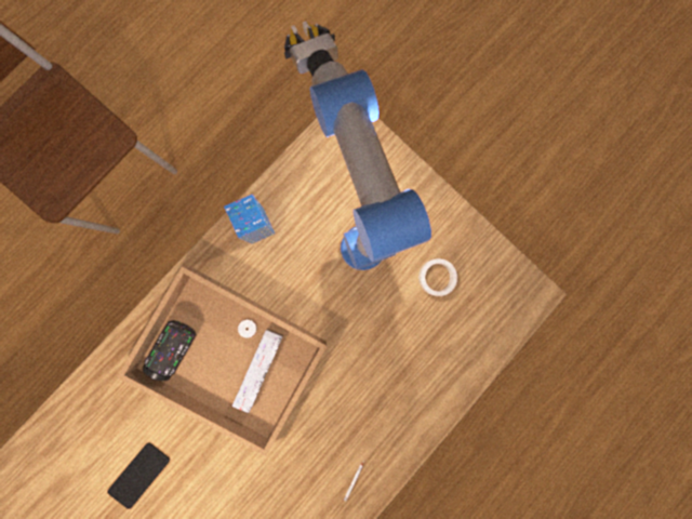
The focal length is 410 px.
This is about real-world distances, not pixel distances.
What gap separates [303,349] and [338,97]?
25.26 inches

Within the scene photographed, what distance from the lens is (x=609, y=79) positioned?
2081mm

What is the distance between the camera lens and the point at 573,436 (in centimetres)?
200.5

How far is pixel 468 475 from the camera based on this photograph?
196.0 centimetres

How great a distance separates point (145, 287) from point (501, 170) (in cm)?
180.2

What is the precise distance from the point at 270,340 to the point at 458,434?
136.0 cm

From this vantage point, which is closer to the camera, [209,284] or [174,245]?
[209,284]

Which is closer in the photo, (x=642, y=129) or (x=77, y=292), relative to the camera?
(x=77, y=292)

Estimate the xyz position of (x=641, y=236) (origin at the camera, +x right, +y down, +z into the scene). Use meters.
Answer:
(1.508, -0.119, 2.066)

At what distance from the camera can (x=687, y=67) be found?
2116 mm

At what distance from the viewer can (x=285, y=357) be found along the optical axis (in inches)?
41.63

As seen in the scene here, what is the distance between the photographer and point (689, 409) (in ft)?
6.74

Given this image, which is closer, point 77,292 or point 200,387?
point 200,387

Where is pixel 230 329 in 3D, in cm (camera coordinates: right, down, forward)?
(-29.8, 18.1, 104.9)

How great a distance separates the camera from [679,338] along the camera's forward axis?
2.06 meters

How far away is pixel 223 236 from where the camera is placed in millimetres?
1058

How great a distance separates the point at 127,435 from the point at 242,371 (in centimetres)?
32.6
